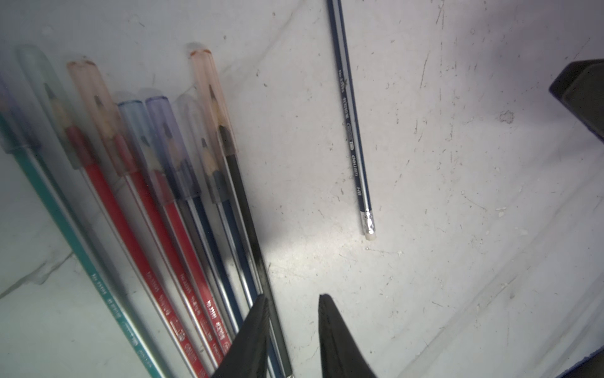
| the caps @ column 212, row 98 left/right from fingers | 1.7 inches to the left |
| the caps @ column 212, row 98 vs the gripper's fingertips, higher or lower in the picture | higher |
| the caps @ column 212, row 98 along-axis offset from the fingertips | 2.2 inches |
